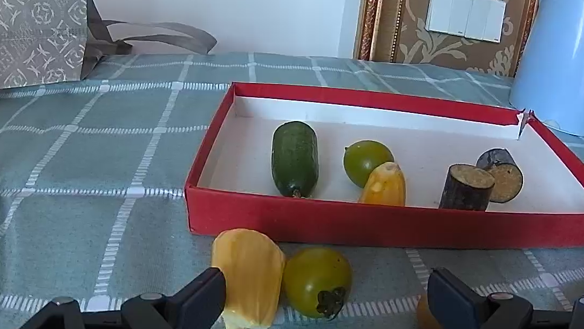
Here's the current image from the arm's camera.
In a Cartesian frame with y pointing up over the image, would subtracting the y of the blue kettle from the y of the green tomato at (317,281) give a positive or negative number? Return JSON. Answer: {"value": "negative"}
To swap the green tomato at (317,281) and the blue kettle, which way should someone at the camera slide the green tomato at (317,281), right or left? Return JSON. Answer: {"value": "right"}
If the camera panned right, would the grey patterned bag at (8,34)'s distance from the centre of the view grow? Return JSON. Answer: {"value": "yes"}
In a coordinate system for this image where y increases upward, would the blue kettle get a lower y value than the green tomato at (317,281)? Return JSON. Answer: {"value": "no"}
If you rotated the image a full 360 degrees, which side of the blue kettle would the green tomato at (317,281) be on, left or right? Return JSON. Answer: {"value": "left"}
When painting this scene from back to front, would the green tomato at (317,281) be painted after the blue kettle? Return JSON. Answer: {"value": "yes"}
